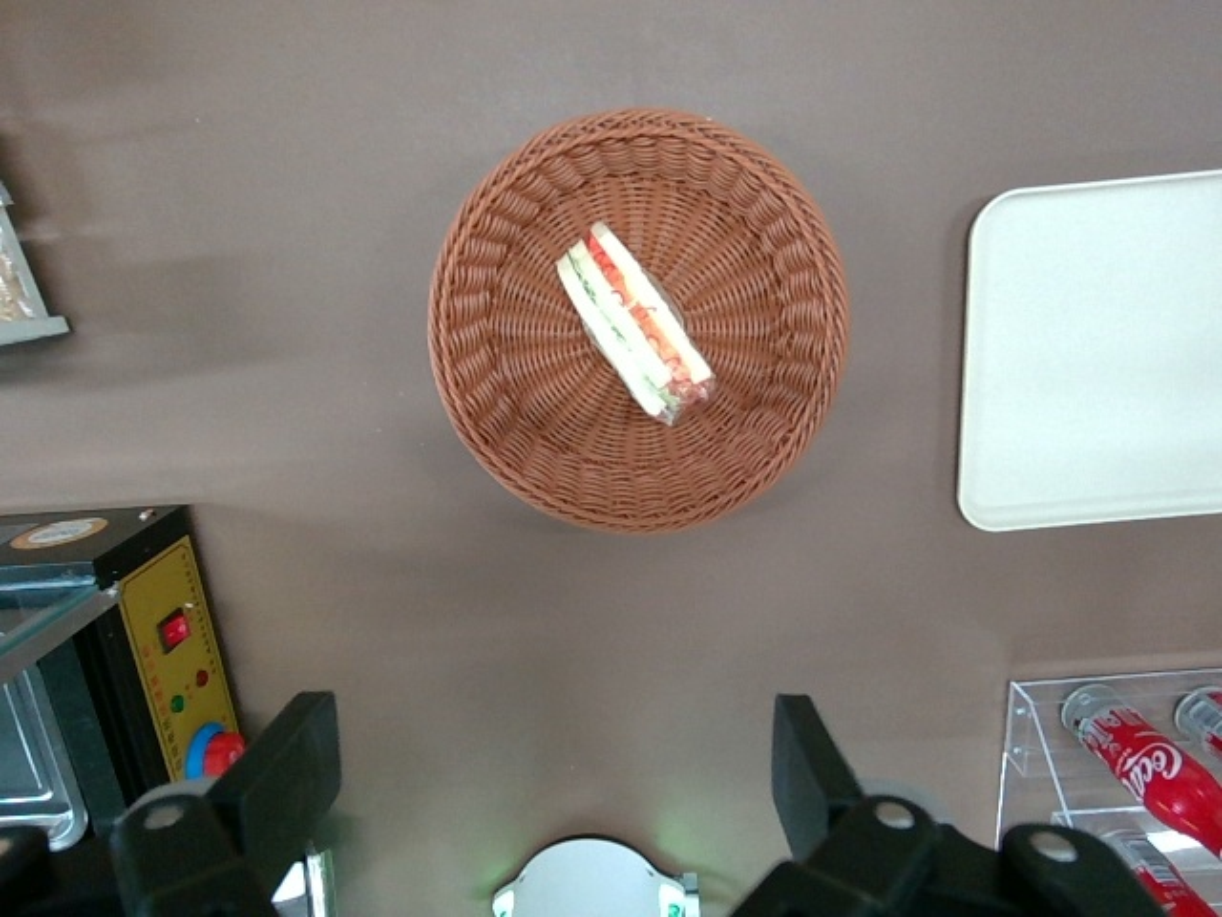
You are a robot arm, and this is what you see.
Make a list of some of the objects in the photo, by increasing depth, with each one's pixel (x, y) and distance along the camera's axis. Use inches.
wrapped sandwich: [619, 304]; 19.0 in
brown wicker basket: [749, 258]; 21.4 in
red soda bottle: [1173, 786]; 22.4 in
white tray: [1093, 390]; 22.8 in
clear plastic bin: [1047, 776]; 27.0 in

